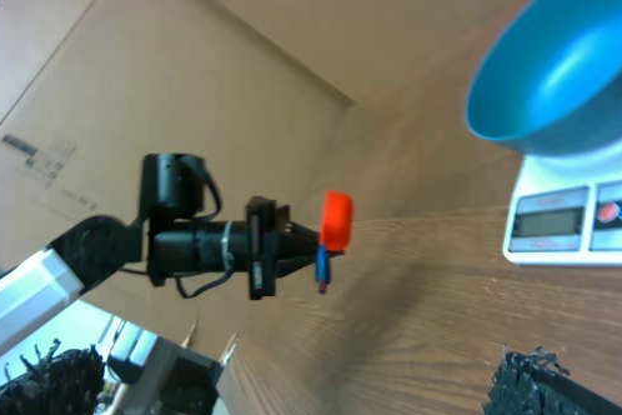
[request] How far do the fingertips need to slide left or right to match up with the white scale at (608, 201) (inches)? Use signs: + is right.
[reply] 9.1
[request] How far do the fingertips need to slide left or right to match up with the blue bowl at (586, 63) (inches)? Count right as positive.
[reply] 9.9
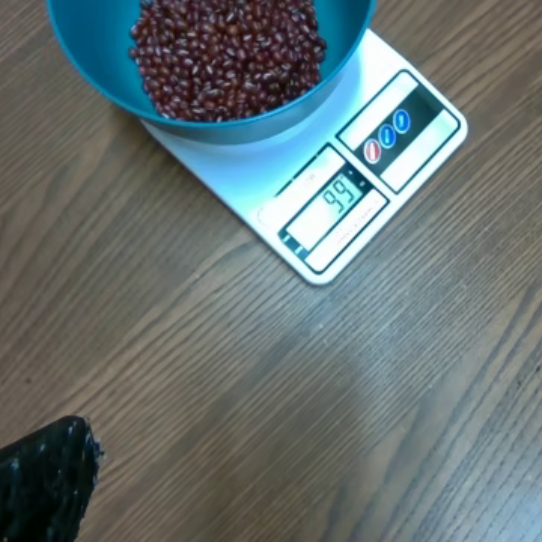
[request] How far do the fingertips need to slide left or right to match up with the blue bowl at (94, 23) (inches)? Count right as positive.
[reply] -5.2
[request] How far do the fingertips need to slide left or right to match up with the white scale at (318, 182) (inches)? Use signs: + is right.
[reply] -0.4
